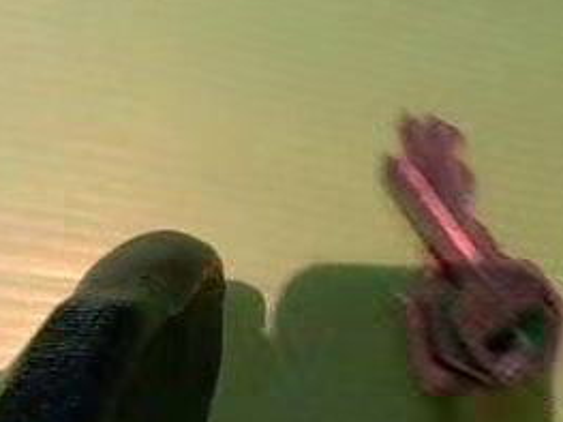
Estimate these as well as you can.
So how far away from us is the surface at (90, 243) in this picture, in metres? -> 0.137
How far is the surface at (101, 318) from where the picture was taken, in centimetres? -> 7.6
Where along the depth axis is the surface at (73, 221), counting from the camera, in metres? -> 0.137
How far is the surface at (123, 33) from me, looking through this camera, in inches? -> 5.9
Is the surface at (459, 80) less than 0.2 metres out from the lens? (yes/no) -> yes
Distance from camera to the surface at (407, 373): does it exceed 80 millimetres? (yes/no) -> yes
